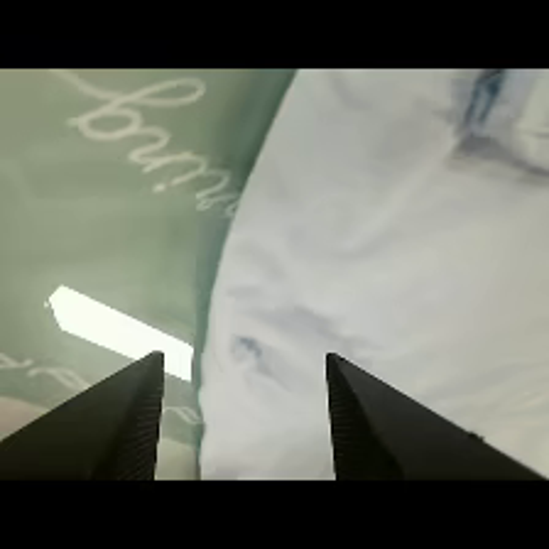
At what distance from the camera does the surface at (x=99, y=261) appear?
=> I'd estimate 0.220 m.
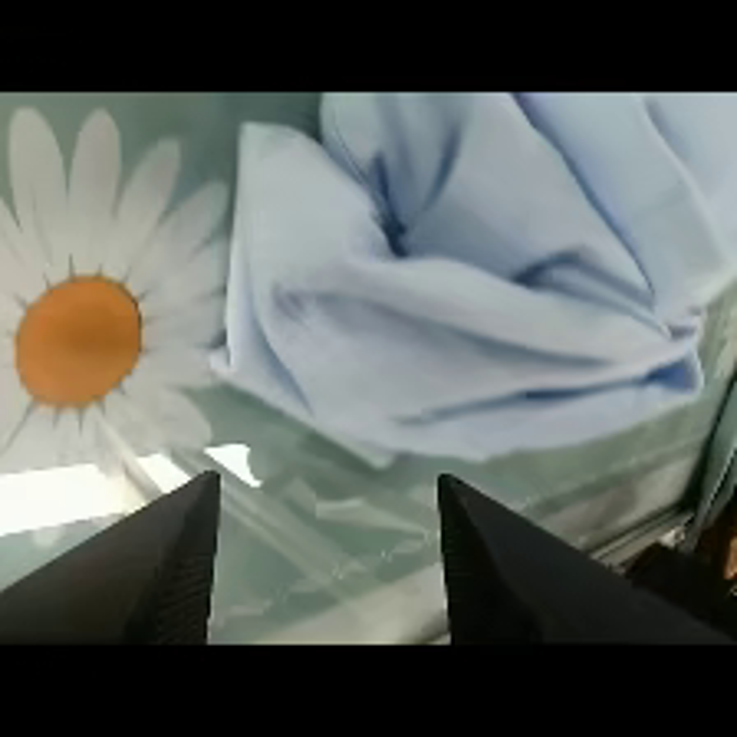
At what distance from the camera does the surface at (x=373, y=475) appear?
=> I'd estimate 0.349 m.
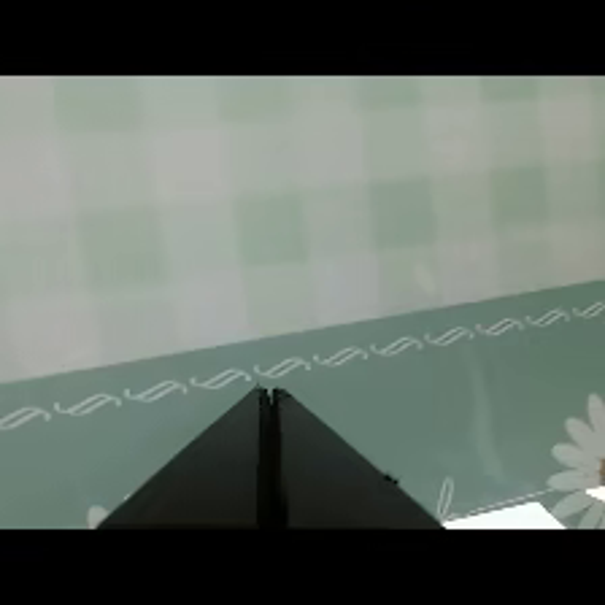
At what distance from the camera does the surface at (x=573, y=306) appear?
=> I'd estimate 0.411 m.
